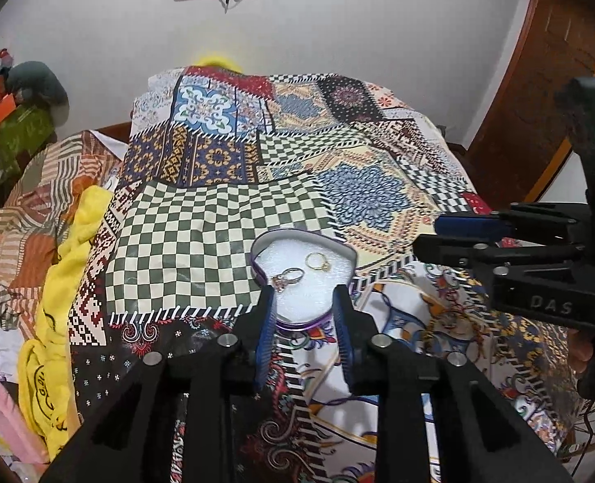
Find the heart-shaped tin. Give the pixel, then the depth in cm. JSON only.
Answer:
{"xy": [260, 248], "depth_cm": 23.7}

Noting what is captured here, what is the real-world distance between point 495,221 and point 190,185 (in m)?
0.35

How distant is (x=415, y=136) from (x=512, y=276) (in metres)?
0.60

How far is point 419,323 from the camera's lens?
19.1 centimetres

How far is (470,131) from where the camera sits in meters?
1.64

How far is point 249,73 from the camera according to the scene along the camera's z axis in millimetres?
1070

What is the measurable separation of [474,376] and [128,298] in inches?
10.41

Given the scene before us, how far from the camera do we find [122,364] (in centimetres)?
17.3

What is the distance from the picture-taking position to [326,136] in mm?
461

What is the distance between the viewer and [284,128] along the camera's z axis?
1.571 ft

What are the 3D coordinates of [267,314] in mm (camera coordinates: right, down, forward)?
(-12, 29, 97)

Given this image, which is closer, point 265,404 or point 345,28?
point 265,404

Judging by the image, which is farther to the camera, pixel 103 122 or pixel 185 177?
pixel 103 122

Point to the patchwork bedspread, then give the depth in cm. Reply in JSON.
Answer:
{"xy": [207, 228], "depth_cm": 26.5}

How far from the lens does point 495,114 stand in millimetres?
1330

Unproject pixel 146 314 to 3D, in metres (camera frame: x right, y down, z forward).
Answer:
(-0.145, 0.072, 0.205)

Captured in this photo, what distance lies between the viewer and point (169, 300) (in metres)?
0.21

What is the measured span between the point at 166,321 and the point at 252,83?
61.6 centimetres

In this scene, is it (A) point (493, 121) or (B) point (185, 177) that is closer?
(B) point (185, 177)
